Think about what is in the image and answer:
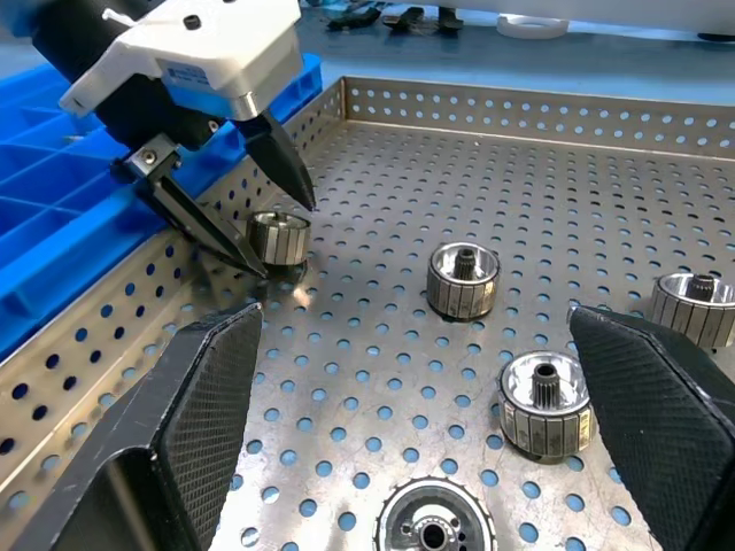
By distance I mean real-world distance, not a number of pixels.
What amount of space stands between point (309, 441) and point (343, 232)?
0.148 m

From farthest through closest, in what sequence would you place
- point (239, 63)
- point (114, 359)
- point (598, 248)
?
point (598, 248) > point (114, 359) > point (239, 63)

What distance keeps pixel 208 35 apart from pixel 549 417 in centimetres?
17.9

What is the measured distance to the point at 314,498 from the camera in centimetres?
16.8

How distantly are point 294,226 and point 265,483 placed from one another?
0.139 metres

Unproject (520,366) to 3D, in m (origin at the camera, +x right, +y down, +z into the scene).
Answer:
(0.064, 0.036, 0.185)

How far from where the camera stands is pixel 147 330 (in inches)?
9.21

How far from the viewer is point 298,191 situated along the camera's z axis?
267 millimetres

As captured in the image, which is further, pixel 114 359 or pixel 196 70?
pixel 114 359

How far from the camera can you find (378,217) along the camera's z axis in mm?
310

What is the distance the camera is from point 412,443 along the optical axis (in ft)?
0.604

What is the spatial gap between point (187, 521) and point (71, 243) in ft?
0.561

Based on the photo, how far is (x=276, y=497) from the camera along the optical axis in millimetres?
169

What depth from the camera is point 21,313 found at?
180mm

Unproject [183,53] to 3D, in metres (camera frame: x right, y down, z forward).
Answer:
(-0.059, -0.074, 0.149)

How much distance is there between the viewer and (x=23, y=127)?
381 millimetres

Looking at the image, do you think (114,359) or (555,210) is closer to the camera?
(114,359)

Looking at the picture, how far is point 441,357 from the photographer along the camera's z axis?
217 mm

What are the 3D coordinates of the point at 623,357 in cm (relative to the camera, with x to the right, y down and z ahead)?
(4.7, 1.4, 8.1)

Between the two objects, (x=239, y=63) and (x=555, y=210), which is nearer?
(x=239, y=63)

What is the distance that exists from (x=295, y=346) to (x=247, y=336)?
13.6 cm

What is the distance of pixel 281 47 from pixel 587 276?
200mm

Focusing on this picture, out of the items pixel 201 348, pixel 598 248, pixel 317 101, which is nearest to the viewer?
pixel 201 348
